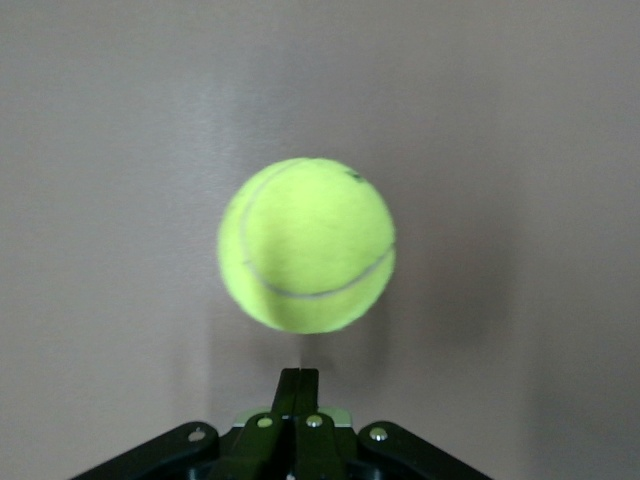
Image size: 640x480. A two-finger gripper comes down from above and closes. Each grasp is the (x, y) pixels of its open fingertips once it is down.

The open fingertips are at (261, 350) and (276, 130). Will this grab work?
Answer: Yes

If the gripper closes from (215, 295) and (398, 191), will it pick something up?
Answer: Yes

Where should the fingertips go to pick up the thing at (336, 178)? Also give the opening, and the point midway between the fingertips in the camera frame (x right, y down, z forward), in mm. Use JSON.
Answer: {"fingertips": [[199, 226], [410, 261]], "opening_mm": 84, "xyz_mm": [-7, 0, 153]}

